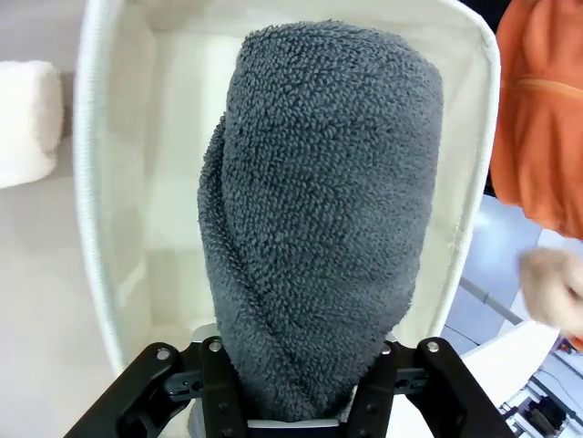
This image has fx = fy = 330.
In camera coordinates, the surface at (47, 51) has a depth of sixteen centimetres.
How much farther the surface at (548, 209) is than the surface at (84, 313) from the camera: thirteen centimetres.
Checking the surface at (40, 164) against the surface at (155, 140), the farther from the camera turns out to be the surface at (155, 140).
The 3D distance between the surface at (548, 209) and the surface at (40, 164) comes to fifty-five centimetres.
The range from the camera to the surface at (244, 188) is nine centimetres.
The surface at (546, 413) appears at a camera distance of two hundred forty-nine centimetres.
